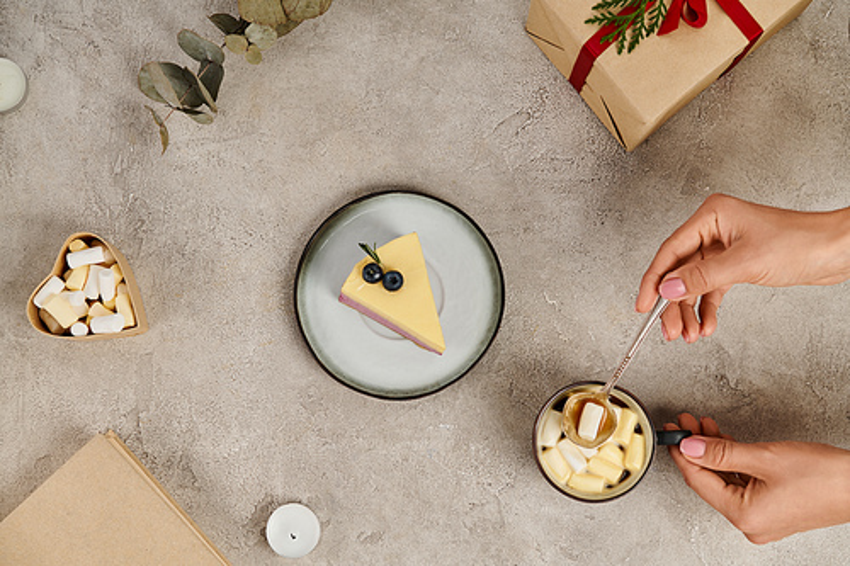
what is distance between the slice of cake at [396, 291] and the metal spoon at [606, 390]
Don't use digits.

eighteen centimetres

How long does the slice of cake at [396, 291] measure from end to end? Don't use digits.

ten centimetres

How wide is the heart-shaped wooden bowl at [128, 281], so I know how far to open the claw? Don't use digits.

eight centimetres

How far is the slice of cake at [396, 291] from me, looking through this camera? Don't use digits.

fifty-seven centimetres

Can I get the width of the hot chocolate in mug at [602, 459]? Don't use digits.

nine centimetres

